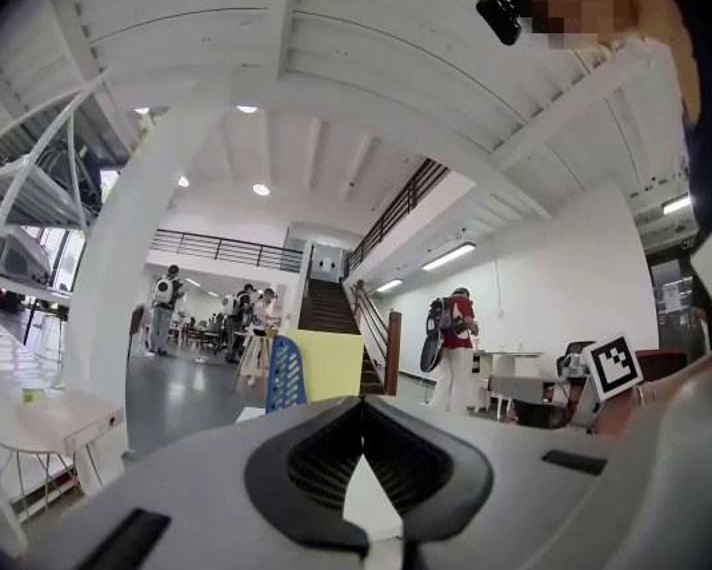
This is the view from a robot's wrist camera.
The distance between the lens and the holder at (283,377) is 0.50 m.
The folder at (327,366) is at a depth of 0.50 m.
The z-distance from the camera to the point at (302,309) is 2.65 m.
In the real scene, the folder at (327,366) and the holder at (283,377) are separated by 0.13 m, point to point.
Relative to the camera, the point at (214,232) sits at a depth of 6.19 m.
